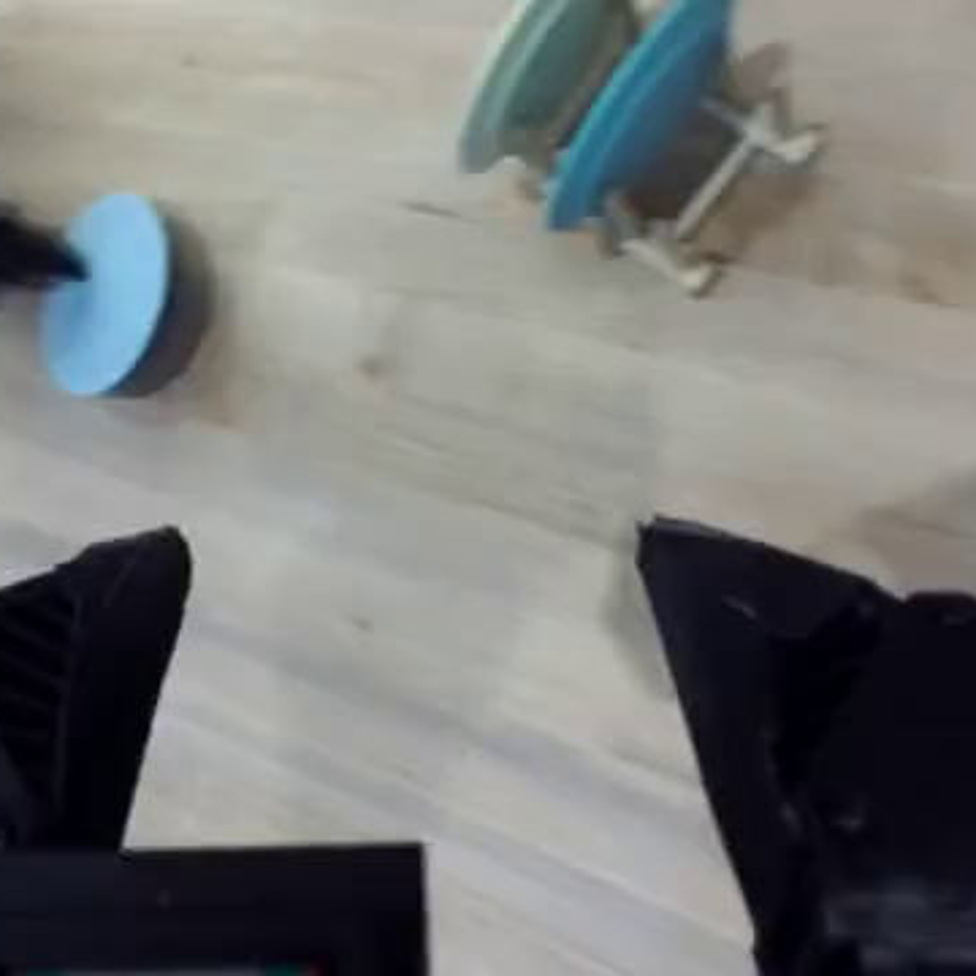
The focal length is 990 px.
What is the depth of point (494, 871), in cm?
47.1
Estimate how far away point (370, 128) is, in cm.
51.1
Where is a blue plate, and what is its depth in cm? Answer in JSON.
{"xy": [104, 310], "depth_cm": 54.5}
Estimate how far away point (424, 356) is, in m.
0.494
